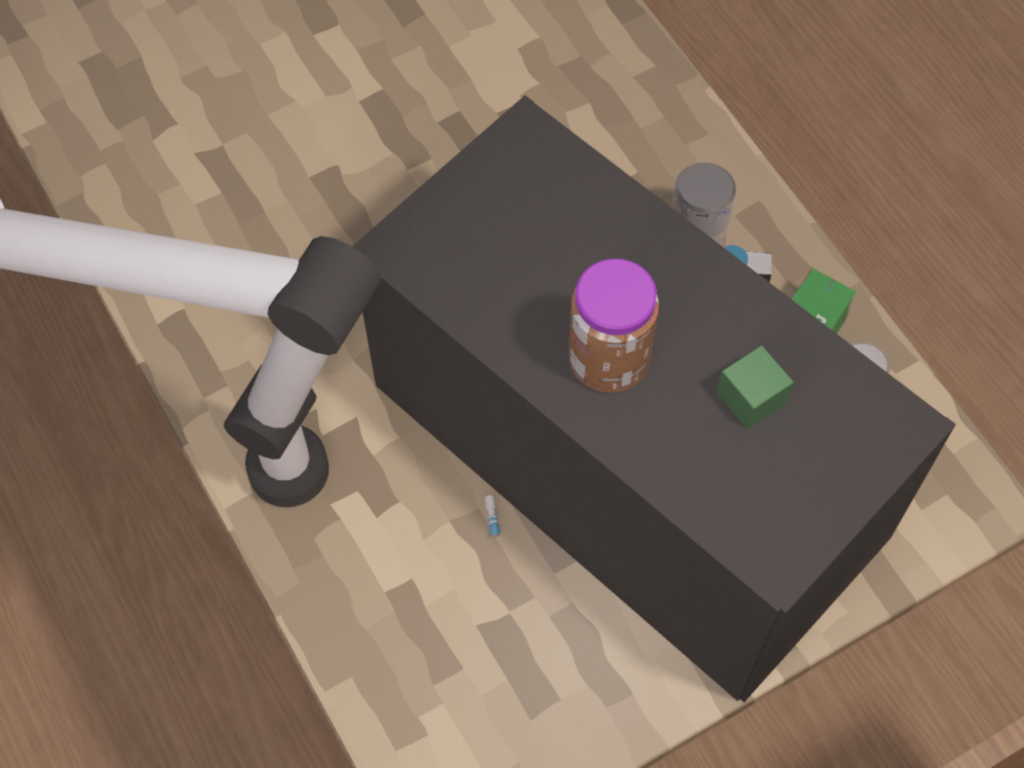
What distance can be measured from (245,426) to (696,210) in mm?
537

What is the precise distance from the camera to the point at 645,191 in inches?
61.40

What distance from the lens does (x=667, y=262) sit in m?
1.525

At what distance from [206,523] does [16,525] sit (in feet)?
0.979

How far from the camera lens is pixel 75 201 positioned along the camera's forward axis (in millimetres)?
1891

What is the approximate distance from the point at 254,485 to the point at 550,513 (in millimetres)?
313

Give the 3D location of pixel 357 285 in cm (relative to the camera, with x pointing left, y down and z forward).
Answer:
(12.2, -7.8, 128.9)

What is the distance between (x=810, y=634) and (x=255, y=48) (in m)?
0.964

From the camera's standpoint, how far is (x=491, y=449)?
163.9cm

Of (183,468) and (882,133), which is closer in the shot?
(183,468)

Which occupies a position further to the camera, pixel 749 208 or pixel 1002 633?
pixel 1002 633

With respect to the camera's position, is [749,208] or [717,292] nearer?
[717,292]

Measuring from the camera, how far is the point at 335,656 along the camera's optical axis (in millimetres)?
1648

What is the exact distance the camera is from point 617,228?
1.541 metres

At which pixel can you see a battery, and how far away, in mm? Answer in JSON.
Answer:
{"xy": [492, 516], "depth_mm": 1704}

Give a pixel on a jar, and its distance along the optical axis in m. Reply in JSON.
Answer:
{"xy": [612, 325], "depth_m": 1.356}

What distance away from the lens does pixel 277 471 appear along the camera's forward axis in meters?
1.676

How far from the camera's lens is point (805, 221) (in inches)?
73.83

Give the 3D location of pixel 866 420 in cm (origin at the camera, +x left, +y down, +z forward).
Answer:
(-31.6, 3.2, 145.2)
